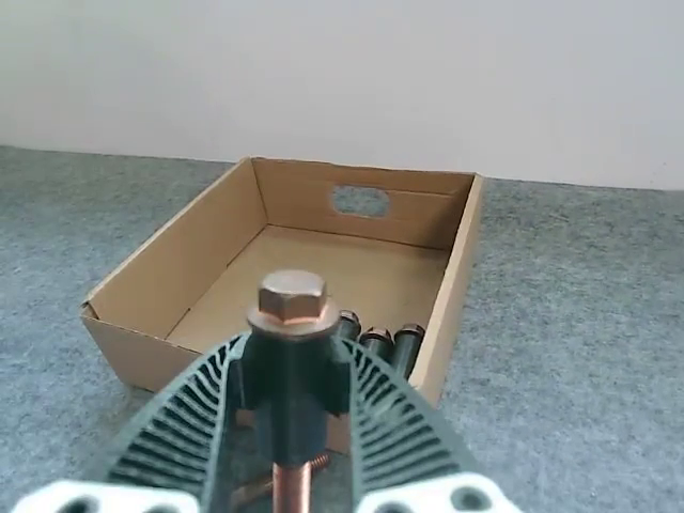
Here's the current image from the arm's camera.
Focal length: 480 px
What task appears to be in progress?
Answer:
Sorting or assembling parts beside a container
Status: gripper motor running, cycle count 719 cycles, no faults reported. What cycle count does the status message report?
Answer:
The reported cycle count is 719 cycles.
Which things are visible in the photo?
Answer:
Cardboard box, bolts, dark sleeves, gripper fingers, grey carpet, pale wall
dist the point at [385, 325] to the sleeve near [291, 364], in cm?
Answer:
21.0 centimeters
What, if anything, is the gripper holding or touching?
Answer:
The gripper is holding a copper-coloured hex bolt with a dark sleeve around it.
